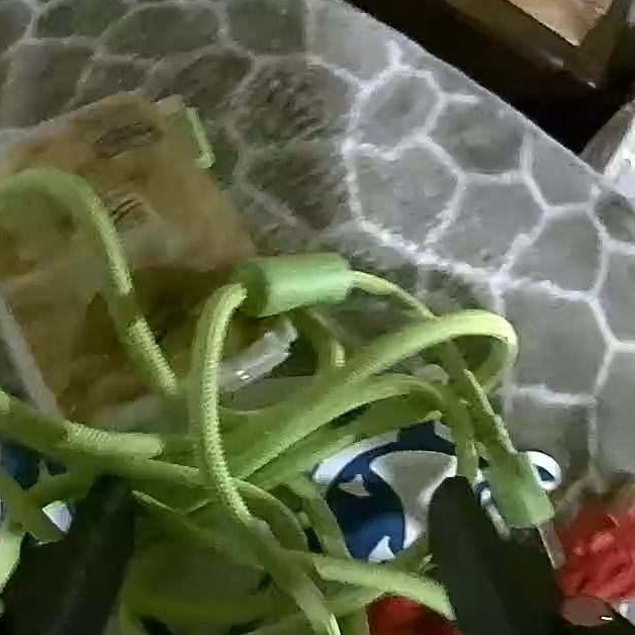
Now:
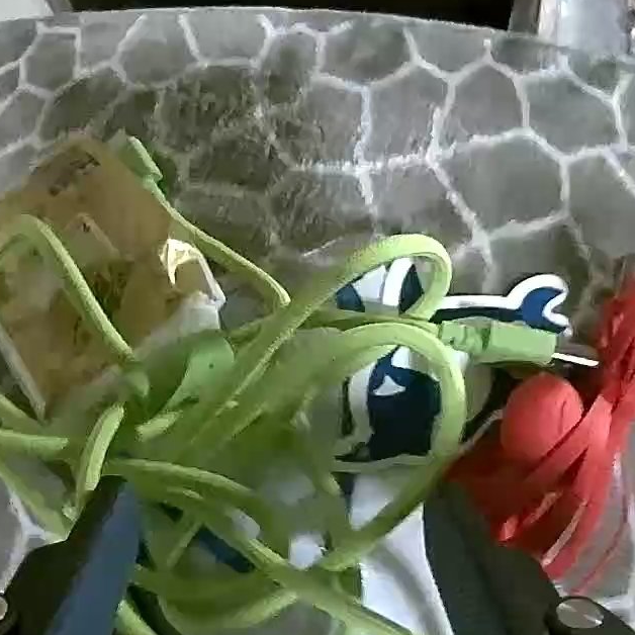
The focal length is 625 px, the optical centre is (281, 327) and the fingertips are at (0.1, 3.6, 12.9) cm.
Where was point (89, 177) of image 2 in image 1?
[148, 150]
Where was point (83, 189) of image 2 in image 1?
[140, 163]
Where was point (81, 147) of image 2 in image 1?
[143, 108]
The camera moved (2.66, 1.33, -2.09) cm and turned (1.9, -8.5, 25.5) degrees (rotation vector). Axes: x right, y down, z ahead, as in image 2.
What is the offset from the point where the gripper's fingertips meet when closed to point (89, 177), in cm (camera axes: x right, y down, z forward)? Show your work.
Same point in image 1: (148, 150)
Lens distortion: large, but it mostly cancels out here
Corrected for the turn = (148, 150) rotated by (-1.9, 8.5, -25.5) degrees = (184, 228)
Parallax in x = 184 − 89 = 95 px
Pixels from centre = 184 − 281 = -97 px
Depth = (focal length × move right − pixels from centre × move ahead) / parallax = (625 × 2.66 − (-97) × (-2.09)) / 95 = (1662.5 − 202.73) / 95 = 1459.77 / 95 = 15.4 cm
Right of the camera ≈ -5.0 cm
Down from the camera ≈ -3.9 cm
From the fingertips = (right, down, depth) − fingertips = (-5.0, -3.9, 15.4) − (0.1, 3.6, 12.9) = (-5.1, -7.5, 2.5) cm
Between the fingers? no
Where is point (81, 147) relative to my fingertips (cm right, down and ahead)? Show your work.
Same point in image 1: (143, 108)
Lens distortion: large, but it mostly cancels out here
Corrected for the turn = (143, 108) rotated by (-1.9, 8.5, -25.5) degrees = (163, 194)
Parallax in x = 163 − 81 = 82 px
Pixels from centre = 163 − 281 = -118 px
Depth = (focal length × move right − pixels from centre × move ahead) / parallax = (625 × 2.66 − (-118) × (-2.09)) / 82 = (1662.5 − 246.62) / 82 = 1415.88 / 82 = 17.3 cm
Right of the camera ≈ -5.9 cm
Down from the camera ≈ -5.3 cm
From the fingertips = (right, down, depth) − fingertips = (-5.9, -5.3, 17.3) − (0.1, 3.6, 12.9) = (-6.0, -8.9, 4.4) cm
Between the fingers? no
